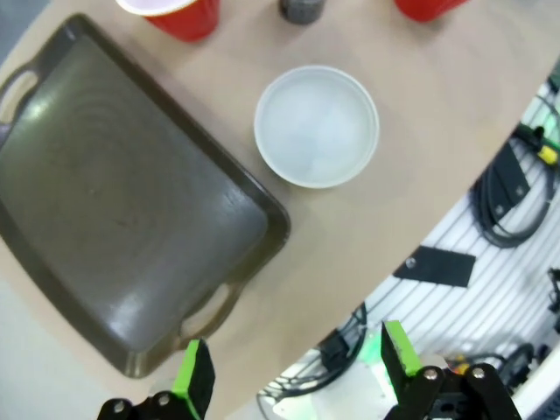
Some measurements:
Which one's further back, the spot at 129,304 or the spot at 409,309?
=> The spot at 409,309
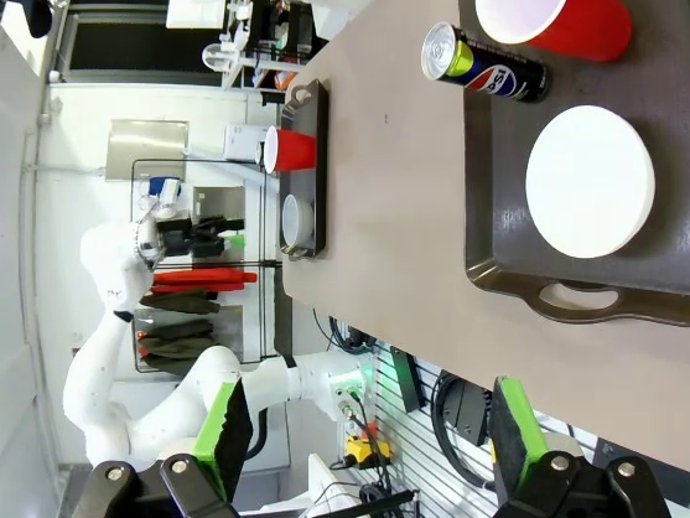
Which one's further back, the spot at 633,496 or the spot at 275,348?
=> The spot at 275,348
